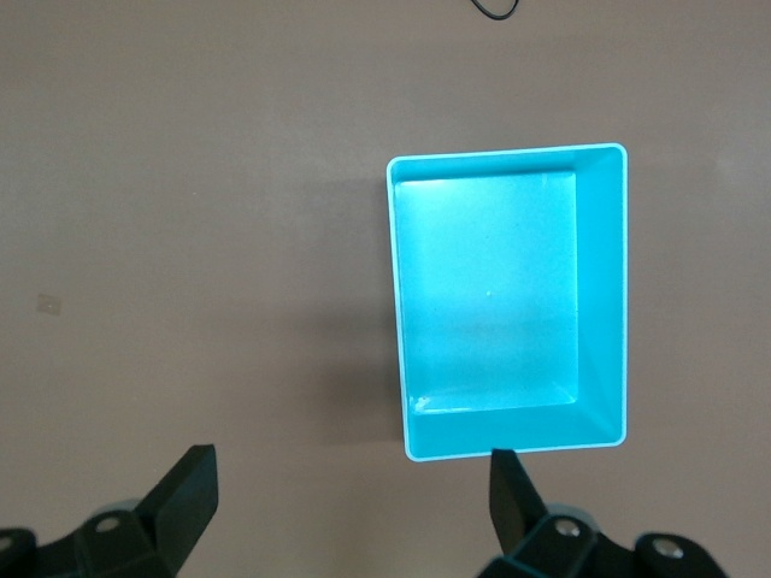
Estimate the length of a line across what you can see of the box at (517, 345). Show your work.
Actual span ~ 31.9 cm
Opposite edges: (505, 152), (525, 451)
Span in the image = sqrt((525 - 505)**2 + (451 - 152)**2) = 300 px
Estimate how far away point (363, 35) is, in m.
0.539
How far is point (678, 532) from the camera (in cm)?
62.6
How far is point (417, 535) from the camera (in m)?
0.620
